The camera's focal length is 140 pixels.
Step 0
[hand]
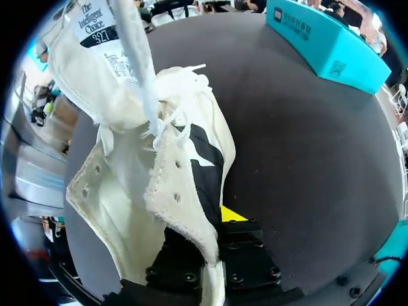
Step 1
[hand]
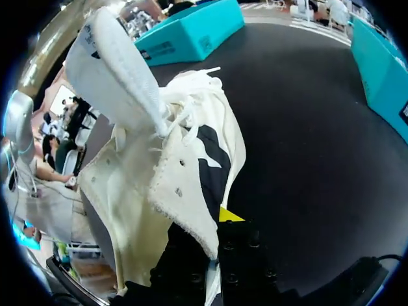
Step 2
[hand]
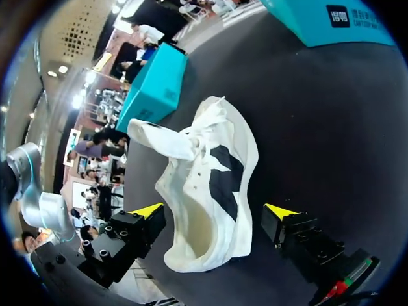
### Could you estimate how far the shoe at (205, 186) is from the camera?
14.5 cm

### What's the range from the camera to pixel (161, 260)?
33.1 cm

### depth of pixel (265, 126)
20.6 cm

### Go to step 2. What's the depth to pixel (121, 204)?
108.6 cm

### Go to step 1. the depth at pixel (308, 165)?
13.8 cm

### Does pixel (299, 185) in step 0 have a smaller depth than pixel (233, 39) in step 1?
yes

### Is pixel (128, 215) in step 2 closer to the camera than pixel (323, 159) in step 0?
yes

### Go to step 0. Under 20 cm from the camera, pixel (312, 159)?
yes

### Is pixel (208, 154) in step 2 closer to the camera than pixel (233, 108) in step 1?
yes

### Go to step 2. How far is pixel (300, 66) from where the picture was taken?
16.8 cm

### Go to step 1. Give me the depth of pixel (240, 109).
21.0 cm

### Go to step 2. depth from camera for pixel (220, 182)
15.8 cm

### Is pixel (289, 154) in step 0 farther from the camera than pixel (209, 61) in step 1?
no

